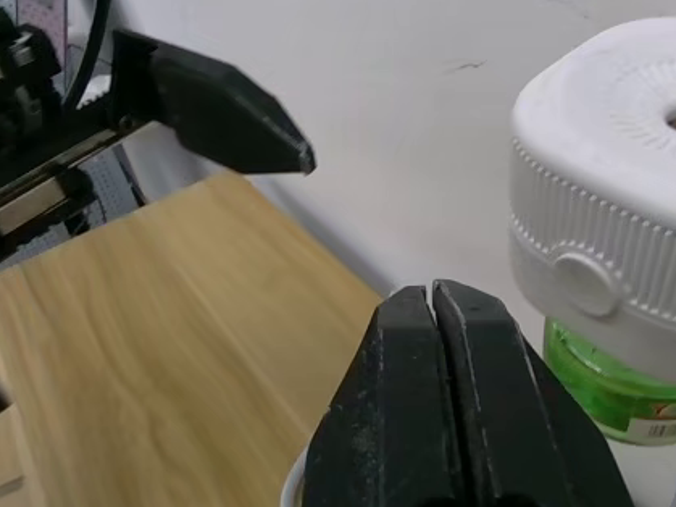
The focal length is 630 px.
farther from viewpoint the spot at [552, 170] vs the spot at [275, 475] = spot at [275, 475]
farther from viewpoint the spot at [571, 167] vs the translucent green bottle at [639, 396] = translucent green bottle at [639, 396]
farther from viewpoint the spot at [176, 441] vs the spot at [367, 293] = spot at [367, 293]
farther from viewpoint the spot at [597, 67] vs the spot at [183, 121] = spot at [183, 121]
